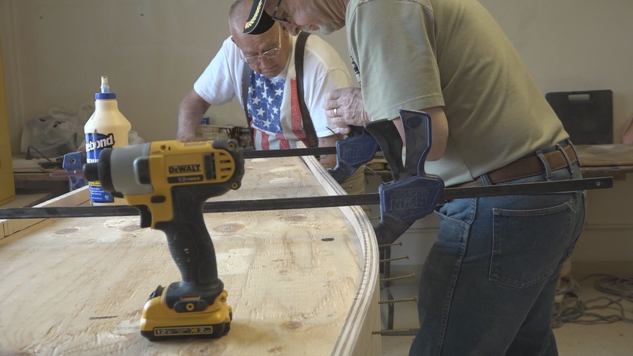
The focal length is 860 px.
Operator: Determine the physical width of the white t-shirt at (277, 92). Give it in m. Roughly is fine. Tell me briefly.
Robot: About 0.5 metres, judging by the image.
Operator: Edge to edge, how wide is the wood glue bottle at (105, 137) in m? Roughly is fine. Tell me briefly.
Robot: It's about 0.1 metres across.
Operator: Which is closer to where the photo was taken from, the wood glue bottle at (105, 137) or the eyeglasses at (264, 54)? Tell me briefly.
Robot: the wood glue bottle
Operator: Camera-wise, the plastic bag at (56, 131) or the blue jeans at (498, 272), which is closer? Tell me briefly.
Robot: Pretty sure it's the blue jeans.
